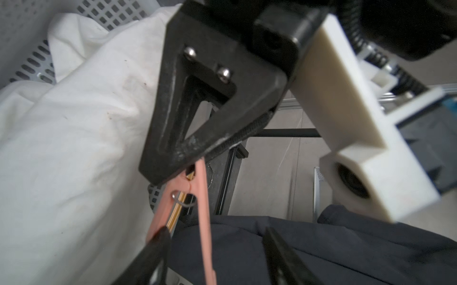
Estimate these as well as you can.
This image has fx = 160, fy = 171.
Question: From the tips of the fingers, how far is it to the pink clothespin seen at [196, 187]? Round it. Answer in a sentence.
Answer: The pink clothespin seen at [196, 187] lies roughly 3 centimetres from the fingertips.

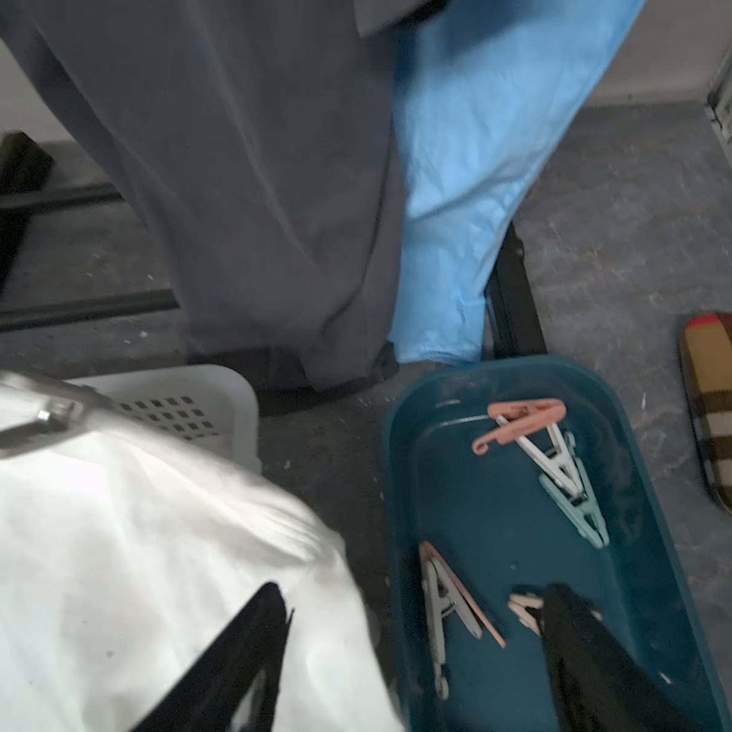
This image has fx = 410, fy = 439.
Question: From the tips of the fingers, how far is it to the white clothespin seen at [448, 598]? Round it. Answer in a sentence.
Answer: The white clothespin seen at [448, 598] lies roughly 20 centimetres from the fingertips.

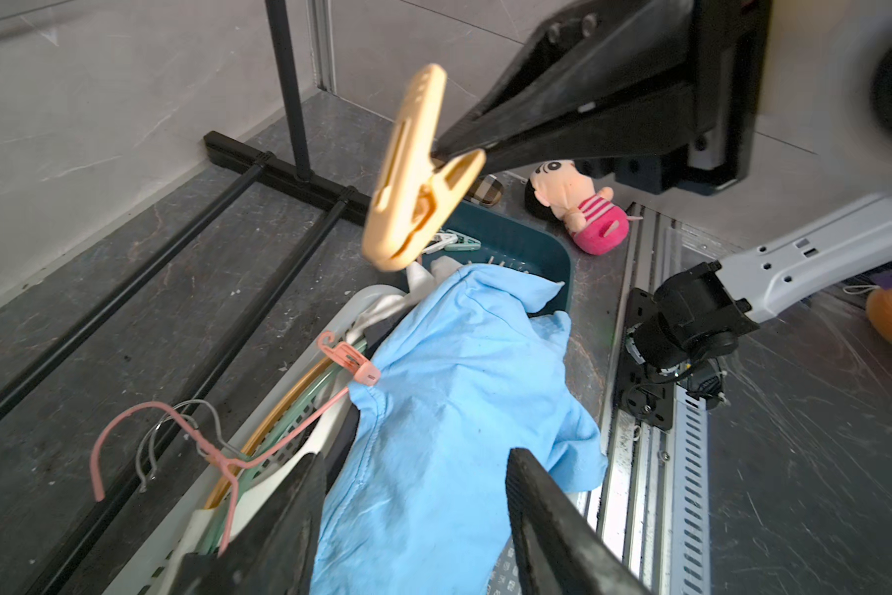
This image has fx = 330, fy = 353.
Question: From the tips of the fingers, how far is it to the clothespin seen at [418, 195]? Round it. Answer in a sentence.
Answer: The clothespin seen at [418, 195] lies roughly 7 centimetres from the fingertips.

